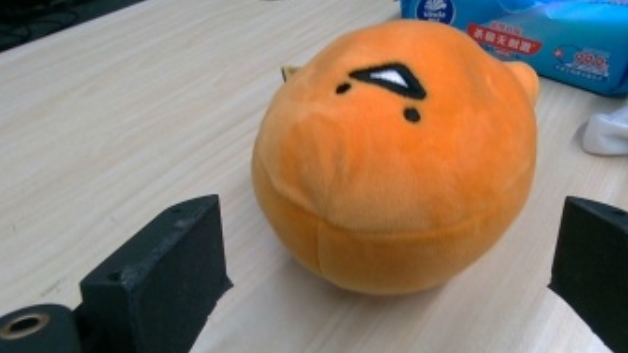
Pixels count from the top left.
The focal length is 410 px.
Pulled directly away from the camera, would the plush toy lead the way ahead of the pack?
no

If this photo were printed on clear film and viewed from the front, would the pack be on the left or right of the plush toy?
right

Would a robot be mistaken if it reported that the pack appears right of the plush toy in the camera image?
no

A caption banner slides in from one edge of the photo. From which edge, top or bottom, must it come to cover the pack before the plush toy?
top

